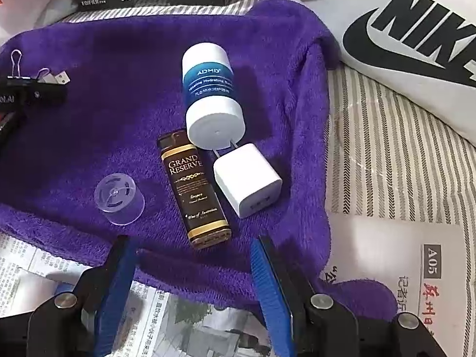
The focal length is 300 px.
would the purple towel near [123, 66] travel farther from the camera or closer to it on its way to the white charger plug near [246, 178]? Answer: closer
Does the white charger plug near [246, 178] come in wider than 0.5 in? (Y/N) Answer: Y.
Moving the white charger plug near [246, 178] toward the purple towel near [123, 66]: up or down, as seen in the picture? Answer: up
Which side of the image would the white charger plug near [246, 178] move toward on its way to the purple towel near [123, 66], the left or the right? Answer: left
